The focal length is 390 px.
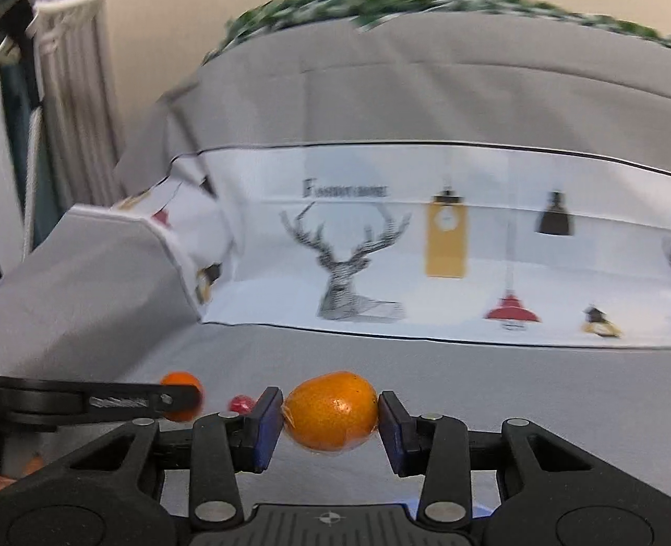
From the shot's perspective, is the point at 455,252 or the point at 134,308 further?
the point at 455,252

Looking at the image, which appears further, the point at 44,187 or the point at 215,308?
the point at 44,187

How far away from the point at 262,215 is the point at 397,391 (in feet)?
1.127

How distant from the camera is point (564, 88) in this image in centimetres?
45.8

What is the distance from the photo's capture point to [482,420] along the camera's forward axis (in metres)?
0.359

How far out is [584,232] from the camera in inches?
19.46

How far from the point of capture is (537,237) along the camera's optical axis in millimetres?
520

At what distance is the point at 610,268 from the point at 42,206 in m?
1.116

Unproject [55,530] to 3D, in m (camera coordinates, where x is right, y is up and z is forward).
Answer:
(-0.043, -0.038, 0.038)

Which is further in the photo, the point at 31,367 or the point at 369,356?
the point at 369,356

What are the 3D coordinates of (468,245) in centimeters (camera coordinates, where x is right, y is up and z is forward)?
(19.6, 4.2, 55.4)

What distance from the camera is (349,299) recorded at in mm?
575

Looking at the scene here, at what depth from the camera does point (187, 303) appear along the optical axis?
0.531m

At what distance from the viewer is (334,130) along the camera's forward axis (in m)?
0.577

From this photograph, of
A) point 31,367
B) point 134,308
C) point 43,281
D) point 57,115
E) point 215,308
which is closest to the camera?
point 31,367

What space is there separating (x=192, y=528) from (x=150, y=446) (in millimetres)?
32

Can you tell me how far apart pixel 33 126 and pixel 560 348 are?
0.985 m

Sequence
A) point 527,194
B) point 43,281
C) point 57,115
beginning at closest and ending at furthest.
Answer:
point 43,281
point 527,194
point 57,115

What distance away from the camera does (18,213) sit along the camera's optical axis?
75.0cm

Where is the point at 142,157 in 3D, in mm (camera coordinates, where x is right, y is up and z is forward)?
(-387, 242, 699)

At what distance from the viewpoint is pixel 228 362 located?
1.546 feet

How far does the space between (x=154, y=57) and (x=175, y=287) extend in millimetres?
672

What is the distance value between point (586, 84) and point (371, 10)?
363mm
